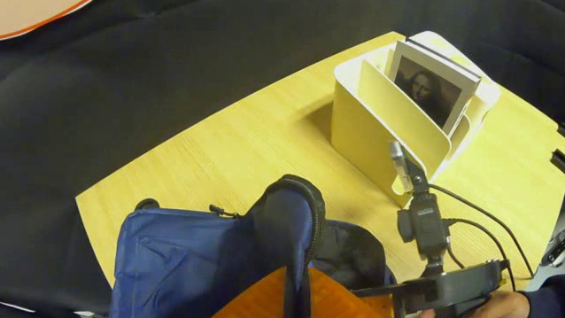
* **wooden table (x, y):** <254, 143>
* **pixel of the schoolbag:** <182, 266>
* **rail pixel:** not in the image
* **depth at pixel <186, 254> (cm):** 37.6
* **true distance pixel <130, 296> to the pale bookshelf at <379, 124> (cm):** 49.8
